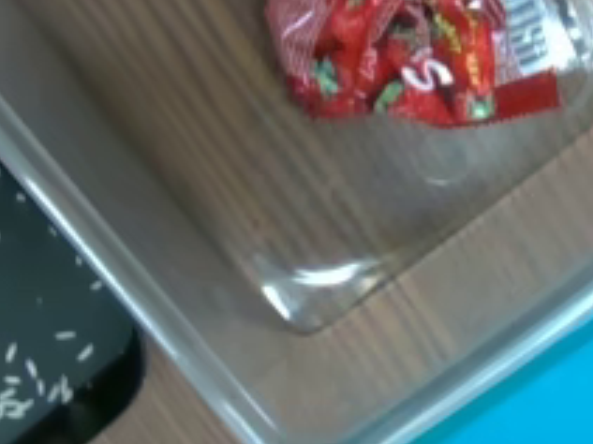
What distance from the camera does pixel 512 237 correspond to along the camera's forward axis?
0.32 m

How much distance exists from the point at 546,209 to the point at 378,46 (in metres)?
0.09

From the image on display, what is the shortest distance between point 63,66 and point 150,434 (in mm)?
128

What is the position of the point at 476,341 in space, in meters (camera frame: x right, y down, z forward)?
(0.066, 0.043, 0.325)

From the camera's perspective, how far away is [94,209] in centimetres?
22.5

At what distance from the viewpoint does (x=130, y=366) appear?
0.32 m

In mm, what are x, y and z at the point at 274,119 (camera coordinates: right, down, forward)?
(-6, -35, 315)

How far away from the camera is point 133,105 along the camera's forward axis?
1.027 ft

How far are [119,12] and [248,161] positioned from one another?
0.208ft

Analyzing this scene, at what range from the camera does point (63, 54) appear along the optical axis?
1.014ft

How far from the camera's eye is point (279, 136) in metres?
0.32

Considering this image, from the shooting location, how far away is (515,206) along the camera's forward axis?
32.0 cm

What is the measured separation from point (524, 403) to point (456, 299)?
46 millimetres

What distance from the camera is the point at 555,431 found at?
0.33m
